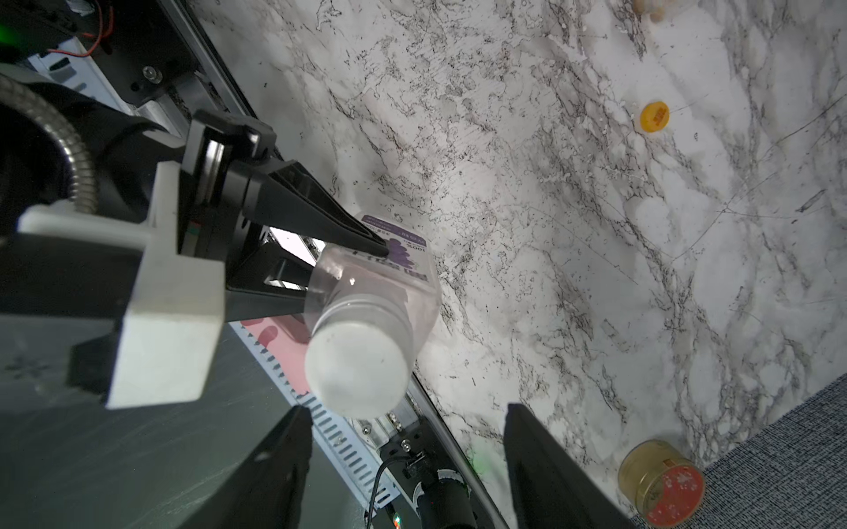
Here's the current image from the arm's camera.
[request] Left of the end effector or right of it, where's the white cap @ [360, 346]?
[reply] Left.
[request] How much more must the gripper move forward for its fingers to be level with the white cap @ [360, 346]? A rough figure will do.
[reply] 2cm.
